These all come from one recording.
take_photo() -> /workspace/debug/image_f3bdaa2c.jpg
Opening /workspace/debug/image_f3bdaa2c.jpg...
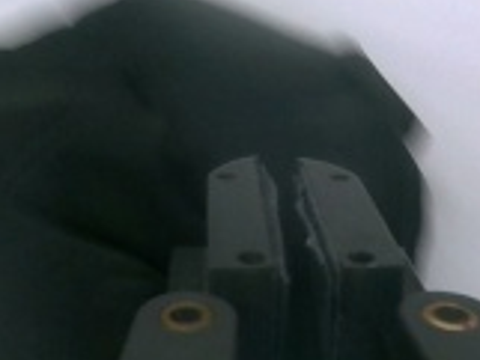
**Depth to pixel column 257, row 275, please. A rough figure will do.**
roughly 3 inches

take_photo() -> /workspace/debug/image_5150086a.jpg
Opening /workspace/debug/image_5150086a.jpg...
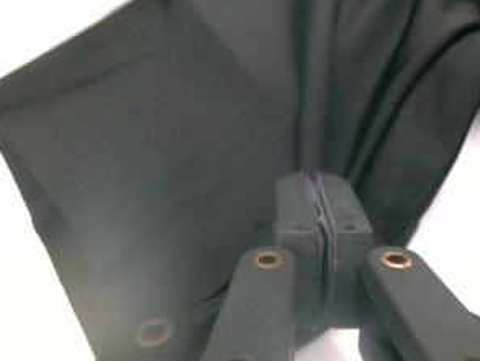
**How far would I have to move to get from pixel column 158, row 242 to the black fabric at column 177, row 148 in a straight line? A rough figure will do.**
roughly 2 inches

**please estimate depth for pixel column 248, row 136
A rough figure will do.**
roughly 6 inches

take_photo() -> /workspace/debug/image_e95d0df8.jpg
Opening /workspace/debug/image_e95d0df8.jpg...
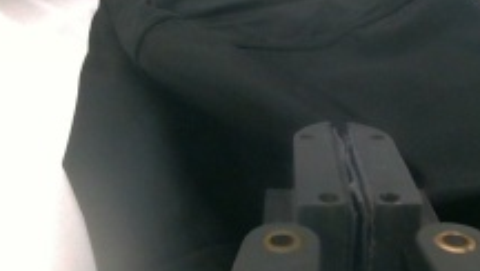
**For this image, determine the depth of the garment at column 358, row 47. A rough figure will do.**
roughly 8 inches

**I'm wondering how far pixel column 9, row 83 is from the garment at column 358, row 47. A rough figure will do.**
roughly 7 inches

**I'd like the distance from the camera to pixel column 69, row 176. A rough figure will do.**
roughly 8 inches

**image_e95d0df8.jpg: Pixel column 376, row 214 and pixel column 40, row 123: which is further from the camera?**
pixel column 40, row 123

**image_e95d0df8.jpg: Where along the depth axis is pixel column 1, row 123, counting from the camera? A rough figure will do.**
roughly 10 inches

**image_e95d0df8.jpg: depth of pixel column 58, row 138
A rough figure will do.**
roughly 9 inches

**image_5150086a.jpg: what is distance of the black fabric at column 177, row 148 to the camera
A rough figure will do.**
roughly 7 inches

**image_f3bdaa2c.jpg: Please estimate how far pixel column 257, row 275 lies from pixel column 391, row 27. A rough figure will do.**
roughly 8 inches

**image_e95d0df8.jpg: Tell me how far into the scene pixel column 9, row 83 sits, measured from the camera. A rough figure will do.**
roughly 10 inches

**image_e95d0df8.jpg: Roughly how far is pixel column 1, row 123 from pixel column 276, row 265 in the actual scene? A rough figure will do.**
roughly 9 inches

